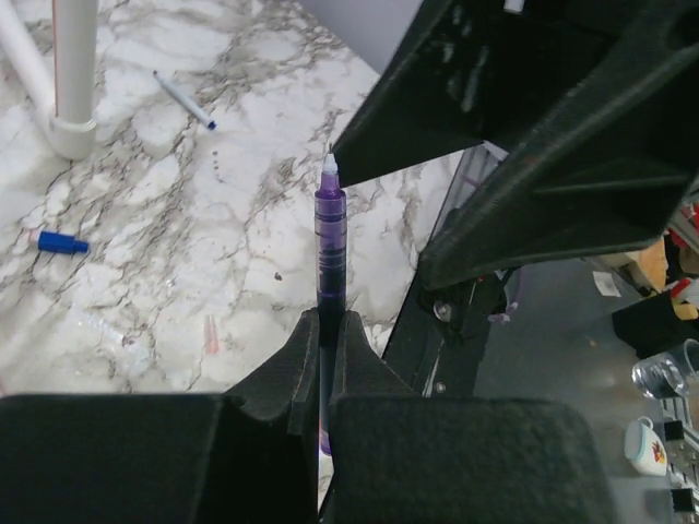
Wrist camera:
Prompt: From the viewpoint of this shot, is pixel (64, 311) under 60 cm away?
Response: Yes

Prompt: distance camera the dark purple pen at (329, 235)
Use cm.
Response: 12.7 cm

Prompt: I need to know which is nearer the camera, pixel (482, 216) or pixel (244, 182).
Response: Pixel (482, 216)

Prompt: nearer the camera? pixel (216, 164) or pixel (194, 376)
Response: Pixel (194, 376)

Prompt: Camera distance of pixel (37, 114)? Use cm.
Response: 36.7 cm

